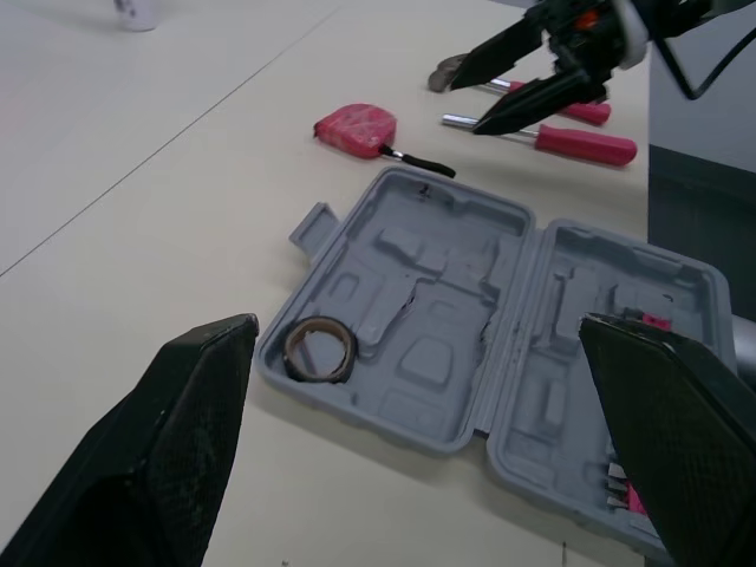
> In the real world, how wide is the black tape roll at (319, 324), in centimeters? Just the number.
3.9
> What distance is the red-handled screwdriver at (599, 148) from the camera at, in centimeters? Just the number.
40.8
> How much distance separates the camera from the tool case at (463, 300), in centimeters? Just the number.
29.5
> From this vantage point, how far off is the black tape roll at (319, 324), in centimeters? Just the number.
26.2
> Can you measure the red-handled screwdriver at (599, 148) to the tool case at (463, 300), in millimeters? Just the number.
224
